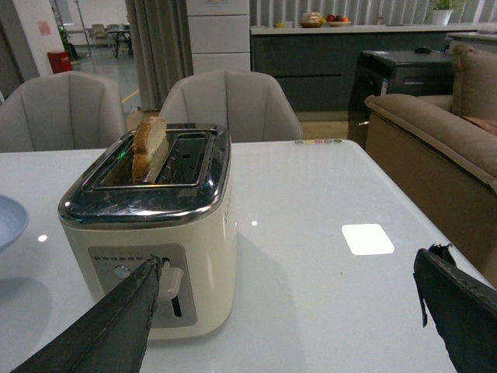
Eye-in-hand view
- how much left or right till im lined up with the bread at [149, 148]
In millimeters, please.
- Relative to the jaws, the side-to-side position of the bread at [149, 148] is 119 mm to the left.
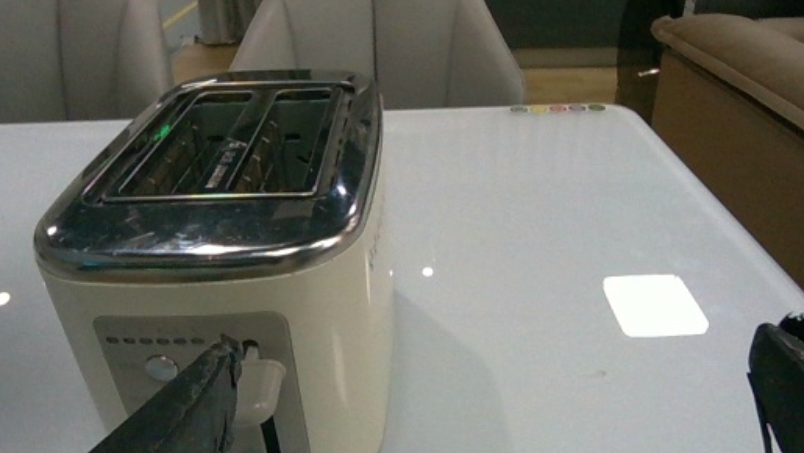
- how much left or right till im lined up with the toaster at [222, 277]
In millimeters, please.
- Relative to the jaws, the side-to-side position of the toaster at [222, 277] is 89 mm to the left.
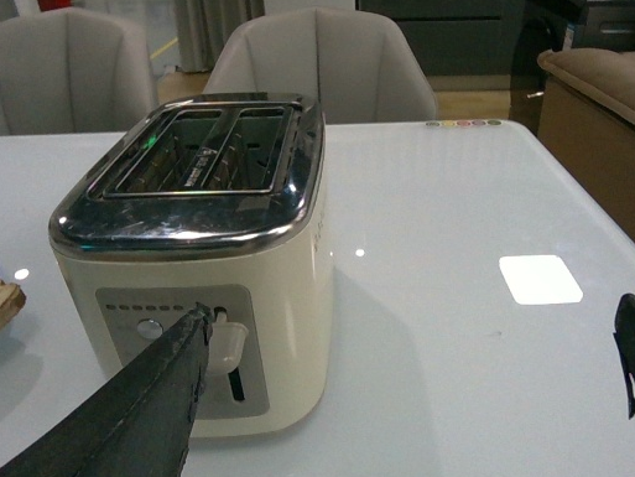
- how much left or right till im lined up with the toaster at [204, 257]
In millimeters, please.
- Relative to the jaws, the side-to-side position of the toaster at [204, 257] is 85 mm to the left.
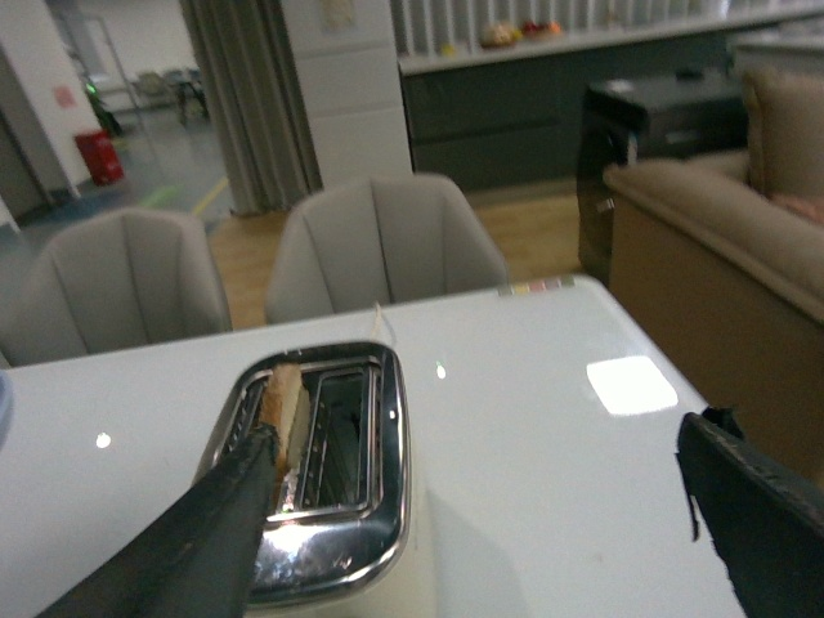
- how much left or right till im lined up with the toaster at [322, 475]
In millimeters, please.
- Relative to the jaws, the side-to-side position of the toaster at [322, 475] is 76 mm to the left.
